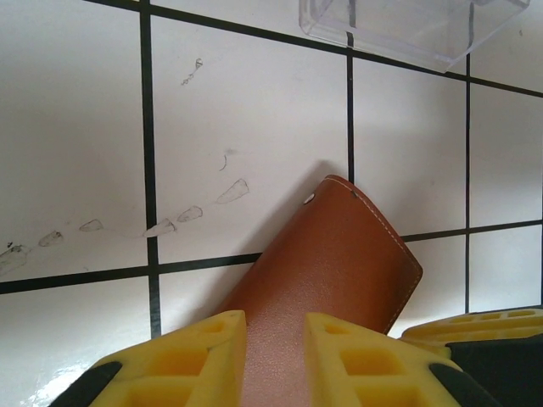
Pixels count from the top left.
[INFO] distance camera to pixel (49, 170): 0.114 metres
[INFO] pixel (483, 25) camera distance: 0.223 metres
[INFO] pixel (361, 180) z-depth: 0.179 metres
[INFO] pixel (131, 148) distance from lens: 0.126 metres
[INFO] distance to pixel (378, 214) minus distance to pixel (122, 253): 0.037 metres
[INFO] pixel (122, 253) / pixel (168, 186) distance: 0.030 metres
[INFO] Euclidean pixel (131, 148)–pixel (378, 214): 0.114 metres
